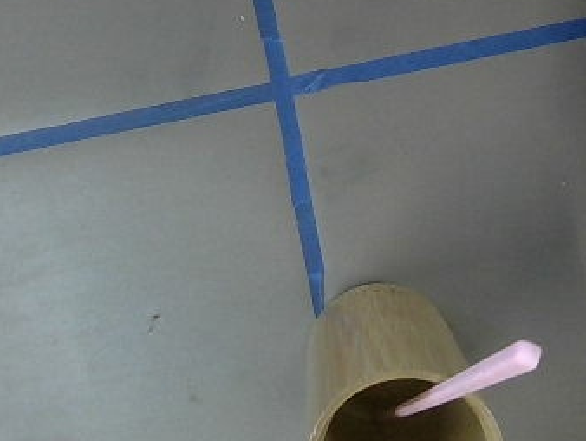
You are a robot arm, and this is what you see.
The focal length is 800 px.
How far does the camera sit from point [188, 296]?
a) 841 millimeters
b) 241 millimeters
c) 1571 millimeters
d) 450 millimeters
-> d)
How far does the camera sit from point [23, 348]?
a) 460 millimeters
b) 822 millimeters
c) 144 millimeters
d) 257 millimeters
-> a)
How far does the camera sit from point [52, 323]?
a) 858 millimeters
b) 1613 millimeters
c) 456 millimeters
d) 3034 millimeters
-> c)
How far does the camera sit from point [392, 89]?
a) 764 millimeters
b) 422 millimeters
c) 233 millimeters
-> b)
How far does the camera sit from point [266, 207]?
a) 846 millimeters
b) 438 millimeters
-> b)
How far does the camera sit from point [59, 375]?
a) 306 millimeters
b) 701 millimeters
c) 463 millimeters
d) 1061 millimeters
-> c)
